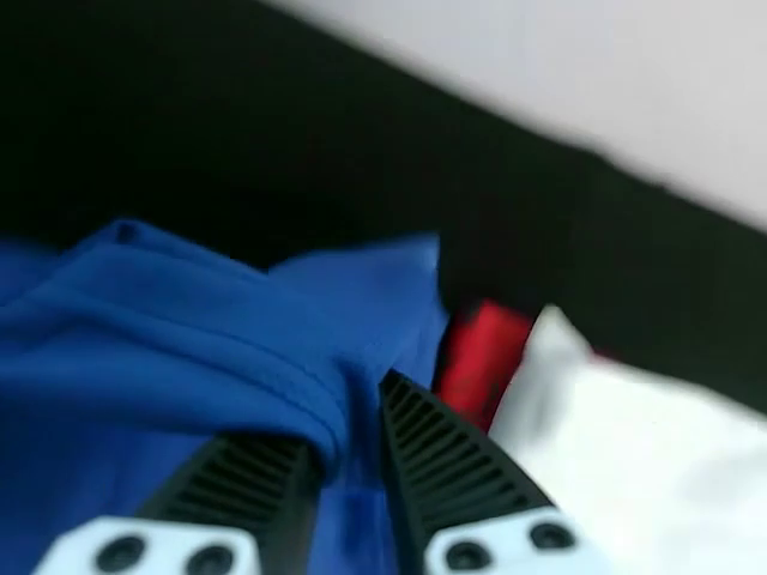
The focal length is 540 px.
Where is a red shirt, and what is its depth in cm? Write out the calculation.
Location: (479, 352)
Edges: (446, 346), (511, 376)
Apparent size = sqrt((511 - 446)^2 + (376 - 346)^2) = 72 px
Actual size: about 3.1 cm
Distance = focal length * actual size / apparent size = 540 * 3.1 / 72 = 23.2 cm
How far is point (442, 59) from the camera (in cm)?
29.9
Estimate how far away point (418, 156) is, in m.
0.281
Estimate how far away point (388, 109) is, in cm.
28.5
